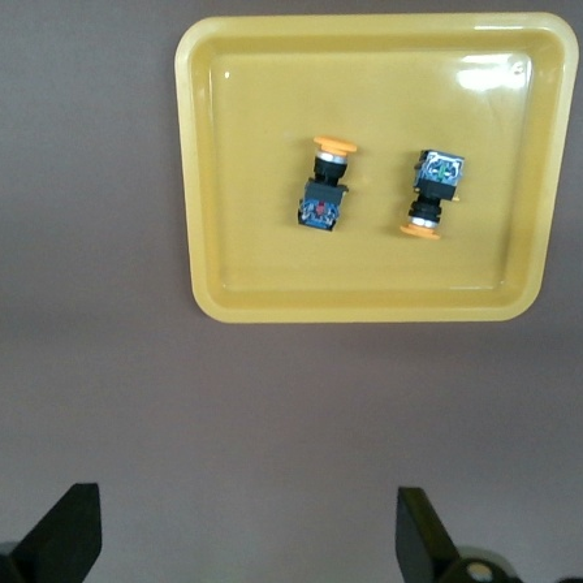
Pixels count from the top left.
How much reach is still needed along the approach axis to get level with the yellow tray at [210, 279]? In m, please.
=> 0.337 m
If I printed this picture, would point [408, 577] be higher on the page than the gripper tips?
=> no
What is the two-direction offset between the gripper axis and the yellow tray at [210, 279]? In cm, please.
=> left by 6.1 cm / up by 5.6 cm
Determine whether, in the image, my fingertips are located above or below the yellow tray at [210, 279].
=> below
